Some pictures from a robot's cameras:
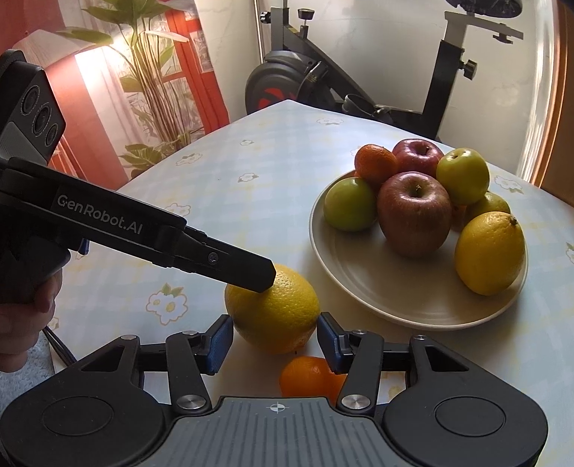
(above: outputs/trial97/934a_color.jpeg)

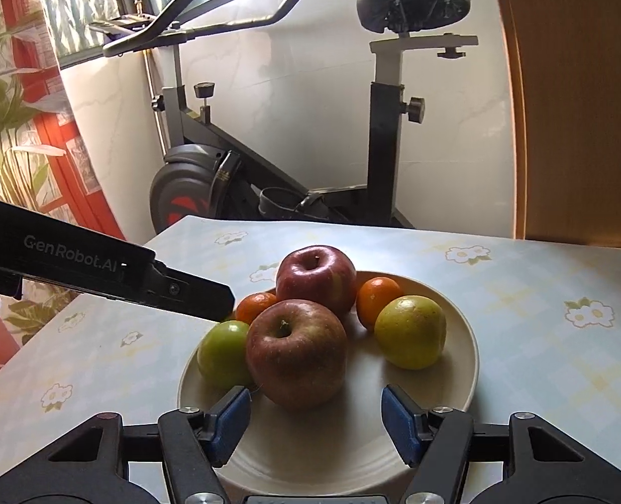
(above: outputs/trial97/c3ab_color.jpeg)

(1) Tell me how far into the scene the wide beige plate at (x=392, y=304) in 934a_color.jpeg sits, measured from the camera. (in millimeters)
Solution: It's 189 mm away.
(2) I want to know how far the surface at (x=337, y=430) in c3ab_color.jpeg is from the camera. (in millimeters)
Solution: About 203 mm from the camera.
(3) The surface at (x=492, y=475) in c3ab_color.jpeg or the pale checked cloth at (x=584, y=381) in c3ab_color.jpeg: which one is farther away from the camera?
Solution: Probably the pale checked cloth at (x=584, y=381) in c3ab_color.jpeg.
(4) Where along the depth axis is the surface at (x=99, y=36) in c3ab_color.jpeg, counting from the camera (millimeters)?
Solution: Depth: 1138 mm.
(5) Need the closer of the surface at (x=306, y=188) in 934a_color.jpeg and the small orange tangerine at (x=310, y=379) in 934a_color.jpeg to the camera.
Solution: That would be the small orange tangerine at (x=310, y=379) in 934a_color.jpeg.
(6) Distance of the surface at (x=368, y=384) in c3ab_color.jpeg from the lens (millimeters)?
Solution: Maybe 229 mm.
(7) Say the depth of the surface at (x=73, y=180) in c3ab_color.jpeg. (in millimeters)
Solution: Somewhere near 748 mm.
